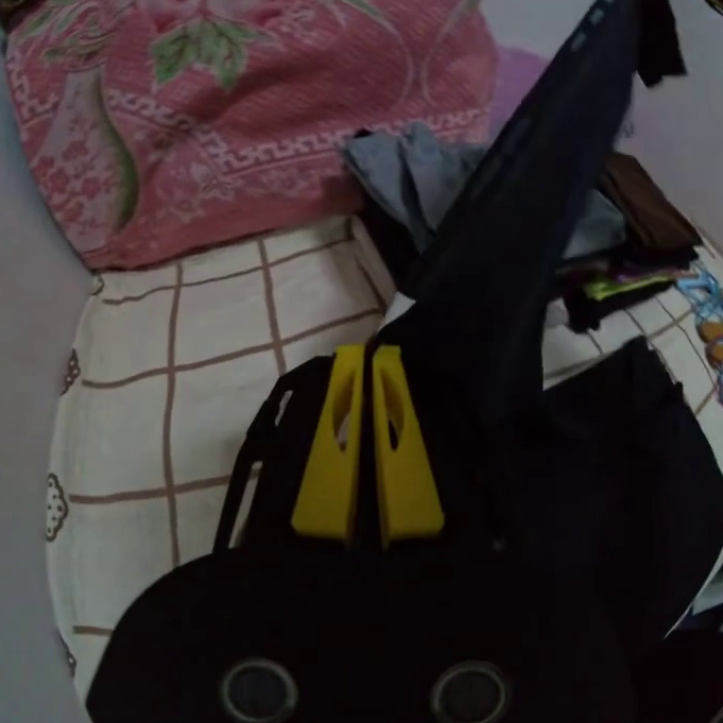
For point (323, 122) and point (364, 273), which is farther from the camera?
point (364, 273)
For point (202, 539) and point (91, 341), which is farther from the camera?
point (91, 341)
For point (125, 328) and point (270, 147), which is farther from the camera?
point (125, 328)
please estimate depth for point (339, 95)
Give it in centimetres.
38.8
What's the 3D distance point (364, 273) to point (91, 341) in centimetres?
60.9
